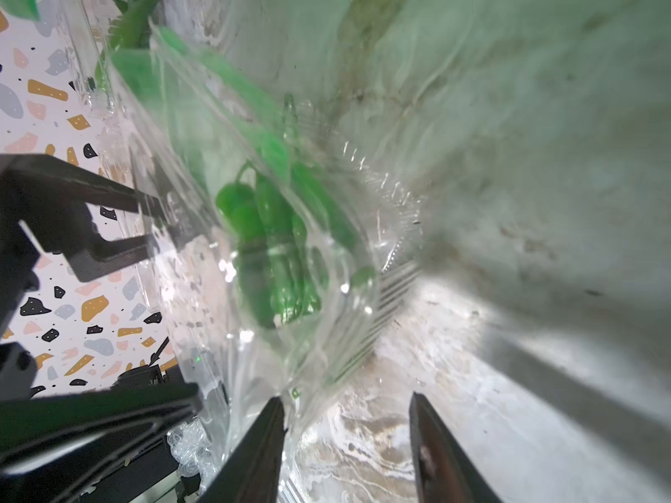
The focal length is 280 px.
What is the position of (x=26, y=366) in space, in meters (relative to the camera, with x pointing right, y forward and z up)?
(-0.132, 0.127, -0.046)

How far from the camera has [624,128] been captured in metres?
0.058

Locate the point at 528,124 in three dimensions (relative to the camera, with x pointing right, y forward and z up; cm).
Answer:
(5.1, 7.2, 3.1)

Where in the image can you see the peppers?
(273, 243)

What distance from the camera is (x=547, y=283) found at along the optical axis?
0.253ft

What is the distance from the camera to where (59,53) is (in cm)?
51.9

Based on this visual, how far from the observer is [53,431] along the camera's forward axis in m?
0.072

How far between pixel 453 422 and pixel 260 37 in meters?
0.203

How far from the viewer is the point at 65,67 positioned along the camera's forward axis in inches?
20.84

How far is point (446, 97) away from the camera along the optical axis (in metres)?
0.087

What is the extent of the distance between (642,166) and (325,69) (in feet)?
0.372

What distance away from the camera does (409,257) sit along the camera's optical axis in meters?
0.112

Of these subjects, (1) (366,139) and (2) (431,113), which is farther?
(1) (366,139)

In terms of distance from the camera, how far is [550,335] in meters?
0.080

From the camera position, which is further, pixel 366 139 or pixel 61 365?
pixel 61 365

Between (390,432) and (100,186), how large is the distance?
187 mm

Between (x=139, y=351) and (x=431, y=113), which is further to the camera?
(x=139, y=351)

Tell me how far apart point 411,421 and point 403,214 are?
0.068m
